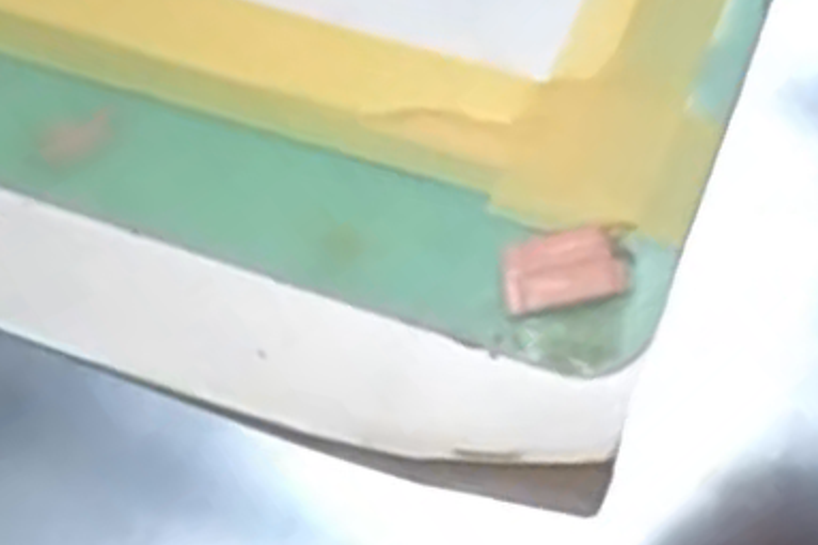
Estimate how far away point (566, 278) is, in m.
0.340
